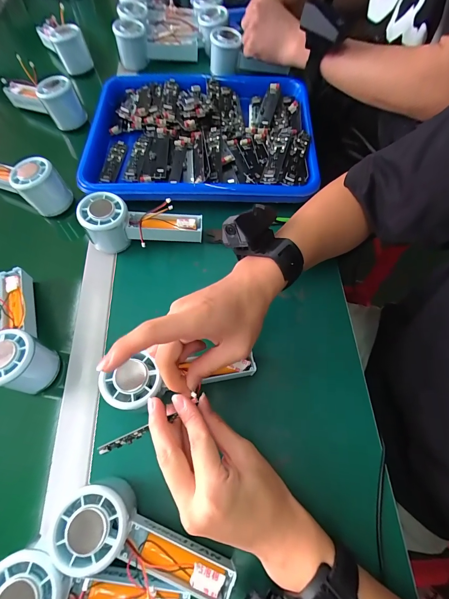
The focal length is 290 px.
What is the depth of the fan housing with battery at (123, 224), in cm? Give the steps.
Endpoints: (76, 211), (201, 242)
Real span ~ 16.7 cm
Span in the image = sqrt((201 - 76)**2 + (242 - 211)**2) = 129 px
Depth = focal length * real span / span in the image = 290 * 16.7 / 129 = 37.5 cm
